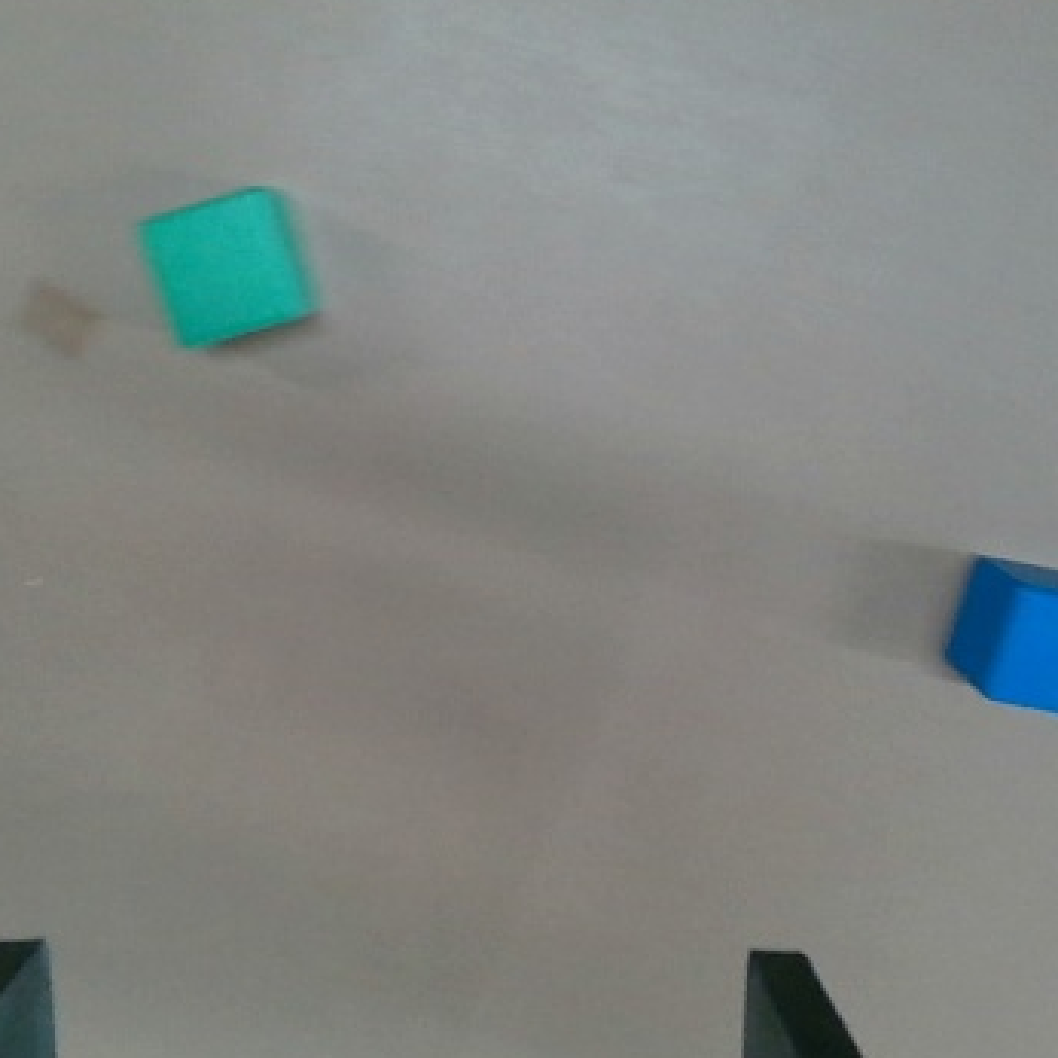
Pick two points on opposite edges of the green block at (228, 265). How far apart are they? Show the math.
Physical size ≈ 5.1 cm
Edges: (208, 199), (249, 336)
Size in the image = √((249 − 208)² + (336 − 199)²) = 143 px
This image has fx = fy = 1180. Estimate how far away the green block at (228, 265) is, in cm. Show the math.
Depth = focal length × physical size ÷ size in the image = 1180 × 5.1 ÷ 143 = 42.1 cm
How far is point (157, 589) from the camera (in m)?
0.52
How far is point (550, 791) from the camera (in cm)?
54.1
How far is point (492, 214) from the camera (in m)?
0.47
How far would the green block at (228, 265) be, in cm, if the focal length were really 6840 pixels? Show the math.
Depth = focal length × physical size ÷ size in the image = 6840 × 5.1 ÷ 143 = 243.9 cm
